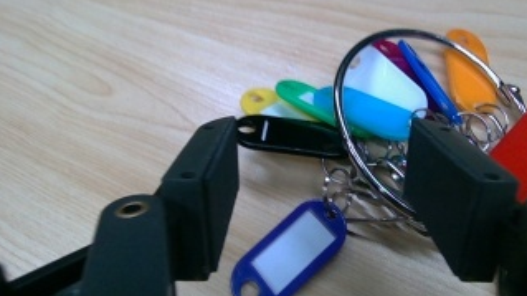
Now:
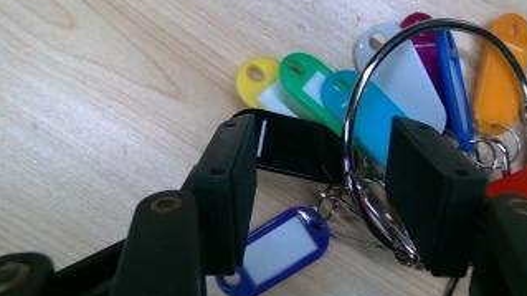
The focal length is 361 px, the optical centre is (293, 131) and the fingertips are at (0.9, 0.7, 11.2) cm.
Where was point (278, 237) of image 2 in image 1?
[294, 236]
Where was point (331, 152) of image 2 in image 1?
[330, 138]
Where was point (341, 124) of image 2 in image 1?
[334, 116]
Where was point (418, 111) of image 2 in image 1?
[403, 100]
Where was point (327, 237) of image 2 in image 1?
[344, 229]
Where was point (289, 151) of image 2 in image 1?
[291, 136]
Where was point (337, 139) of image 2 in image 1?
[335, 130]
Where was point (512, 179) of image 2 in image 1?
[509, 137]
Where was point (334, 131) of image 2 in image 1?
[330, 124]
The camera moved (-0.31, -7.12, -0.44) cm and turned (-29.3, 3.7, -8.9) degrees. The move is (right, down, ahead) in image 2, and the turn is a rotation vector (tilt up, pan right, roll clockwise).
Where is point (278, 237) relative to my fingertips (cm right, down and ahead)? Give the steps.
In image 1: (294, 236)
Lens distortion: small
Corrected for the turn = (294, 236) rotated by (29.3, -3.7, 8.9) degrees = (269, 45)
Shift in y = 45 - 237 = -192 px
Pixels from centre = 45 - 131 = -86 px
Depth = (focal length * move down - pixels from centre * move ahead) / shift = (361 * (-7.12) - (-86) * (-0.44)) / (-192) = (-2570.32 - 37.84) / (-192) = -2608.16 / (-192) = 13.6 cm
Right of the camera = (x - centre x) * depth / focal length = (278 - 293) * 13.6 / 361 = -0.6 cm
Down from the camera = (y - centre y) * depth / focal length = (237 - 131) * 13.6 / 361 = 4.0 cm
From the fingertips = (right, down, depth) - fingertips = (-0.6, 4.0, 13.6) - (0.9, 0.7, 11.2) = (-1.5, 3.3, 2.4) cm
Between the fingers? no
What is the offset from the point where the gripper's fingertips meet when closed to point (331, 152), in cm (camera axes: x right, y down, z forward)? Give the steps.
In image 1: (330, 138)
Lens distortion: small
Corrected for the turn = (330, 138) rotated by (29.3, -3.7, 8.9) degrees = (323, -56)
Shift in y = -56 - 152 = -208 px
Pixels from centre = -56 - 131 = -187 px
Depth = (focal length * move down - pixels from centre * move ahead) / shift = (361 * (-7.12) - (-187) * (-0.44)) / (-208) = (-2570.32 - 82.28) / (-208) = -2652.6 / (-208) = 12.8 cm
Right of the camera = (x - centre x) * depth / focal length = (331 - 293) * 12.8 / 361 = 1.3 cm
Down from the camera = (y - centre y) * depth / focal length = (152 - 131) * 12.8 / 361 = 0.7 cm
From the fingertips = (right, down, depth) - fingertips = (1.3, 0.7, 12.8) - (0.9, 0.7, 11.2) = (0.4, 0.0, 1.6) cm
Between the fingers? maybe
